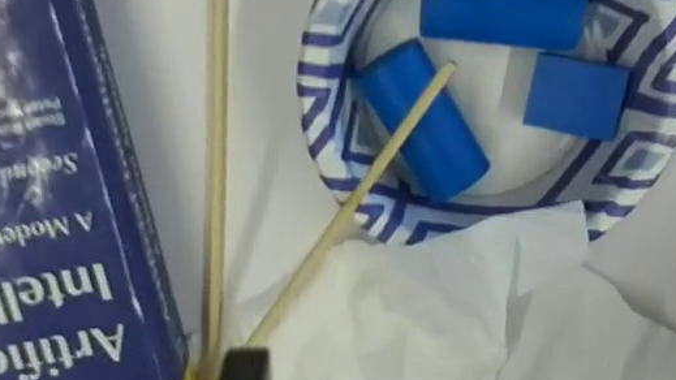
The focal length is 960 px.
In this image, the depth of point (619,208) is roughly 38 cm.
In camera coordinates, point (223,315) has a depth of 43 cm.
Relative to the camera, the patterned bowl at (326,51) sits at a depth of 37 cm.
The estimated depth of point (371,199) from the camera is 38 cm.
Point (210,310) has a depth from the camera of 43 cm.
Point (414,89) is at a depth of 38 cm.
